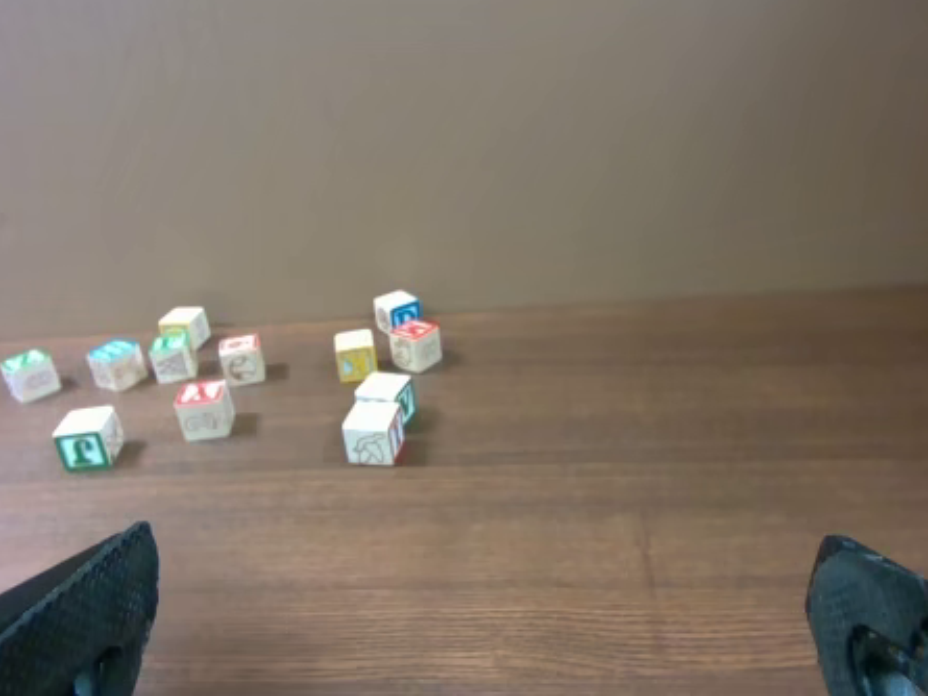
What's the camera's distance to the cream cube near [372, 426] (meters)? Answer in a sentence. The camera sees the cream cube near [372, 426] at a depth of 0.421 meters.
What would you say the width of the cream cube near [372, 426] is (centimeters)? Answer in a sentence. The true width of the cream cube near [372, 426] is 3.7 centimeters.
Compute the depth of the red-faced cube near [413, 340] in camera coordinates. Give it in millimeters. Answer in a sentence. Seen from the camera, the red-faced cube near [413, 340] lies at a depth of 528 millimeters.
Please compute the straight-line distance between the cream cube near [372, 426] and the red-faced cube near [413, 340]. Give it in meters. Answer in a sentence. In the real scene, the cream cube near [372, 426] and the red-faced cube near [413, 340] are separated by 0.119 meters, point to point.
